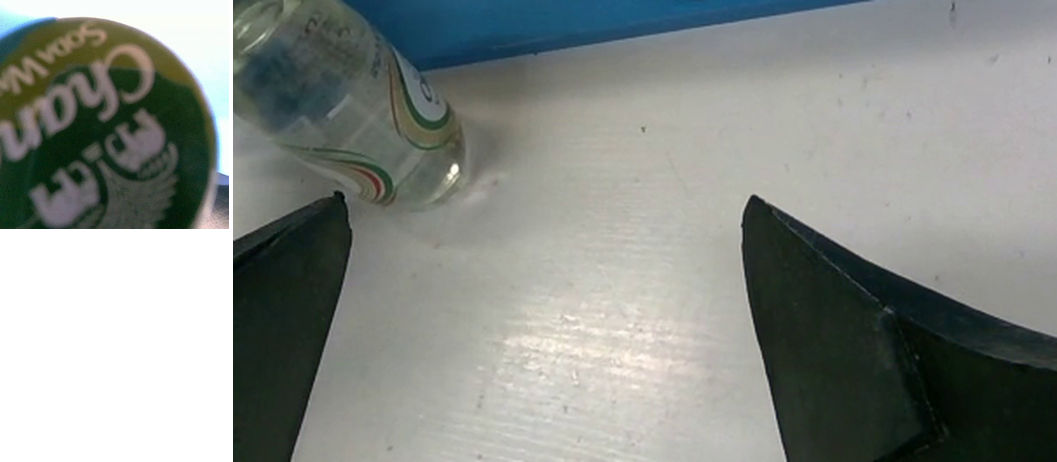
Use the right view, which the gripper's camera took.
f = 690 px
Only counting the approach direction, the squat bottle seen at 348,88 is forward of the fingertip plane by 10.3cm.
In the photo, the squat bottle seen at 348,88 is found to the left of the gripper.
